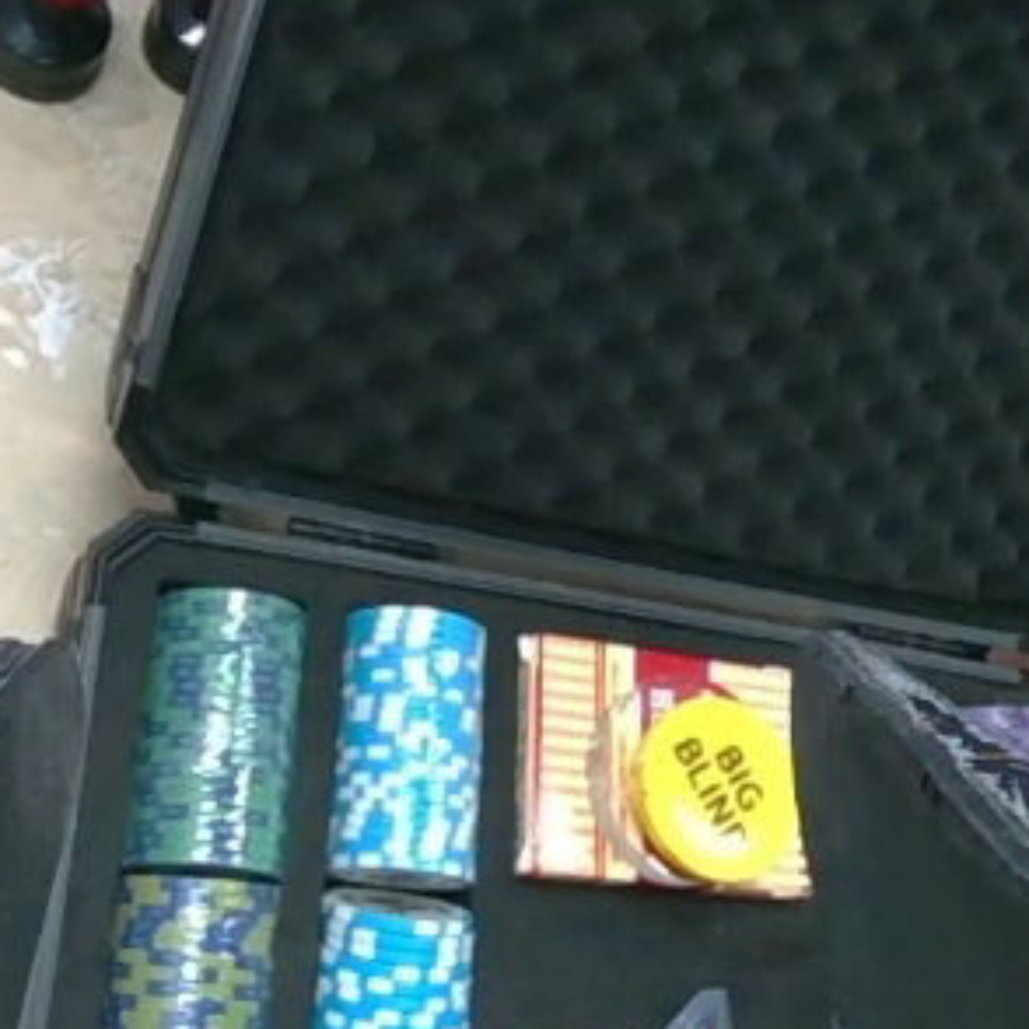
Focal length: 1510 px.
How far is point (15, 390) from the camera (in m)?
0.44
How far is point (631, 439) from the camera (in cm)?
45.0
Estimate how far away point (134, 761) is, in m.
0.36
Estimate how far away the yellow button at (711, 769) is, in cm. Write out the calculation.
Physical size ≈ 5.0 cm
Endpoints: (703, 697), (726, 885)
Apparent size = √((726 − 703)² + (885 − 697)²) = 189 px
Distance from the camera = focal length × physical size ÷ apparent size = 1510 × 5.0 ÷ 189 = 39.9 cm
